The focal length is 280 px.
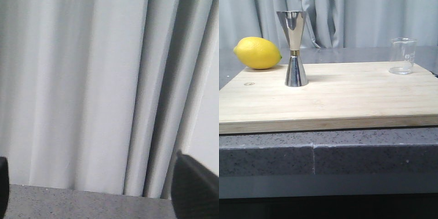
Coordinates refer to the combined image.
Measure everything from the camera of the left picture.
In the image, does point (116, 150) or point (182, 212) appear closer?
point (182, 212)

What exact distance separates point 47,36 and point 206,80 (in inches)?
14.37

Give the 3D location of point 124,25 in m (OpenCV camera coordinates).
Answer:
(0.031, -0.179, 0.602)

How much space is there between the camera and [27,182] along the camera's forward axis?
696 mm

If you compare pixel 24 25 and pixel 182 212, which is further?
pixel 24 25

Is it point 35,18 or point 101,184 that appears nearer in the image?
point 35,18

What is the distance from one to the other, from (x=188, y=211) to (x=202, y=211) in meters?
0.01

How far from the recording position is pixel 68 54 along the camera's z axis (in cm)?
61.7

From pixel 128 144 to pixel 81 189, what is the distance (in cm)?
16.9

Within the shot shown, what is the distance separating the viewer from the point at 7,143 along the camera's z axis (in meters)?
0.68

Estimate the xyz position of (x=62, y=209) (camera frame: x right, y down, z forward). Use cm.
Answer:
(-10.4, 21.9, 63.0)

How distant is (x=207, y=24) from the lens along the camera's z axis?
639 mm

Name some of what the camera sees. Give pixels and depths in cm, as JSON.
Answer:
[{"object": "grey curtain", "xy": [64, 69], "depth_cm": 62.2}]

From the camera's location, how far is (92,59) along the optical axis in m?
0.64

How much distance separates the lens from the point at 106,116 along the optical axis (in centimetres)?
66.3

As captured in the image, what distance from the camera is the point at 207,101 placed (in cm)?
66.5

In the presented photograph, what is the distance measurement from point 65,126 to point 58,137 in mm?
32

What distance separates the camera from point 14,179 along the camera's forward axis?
27.56 inches
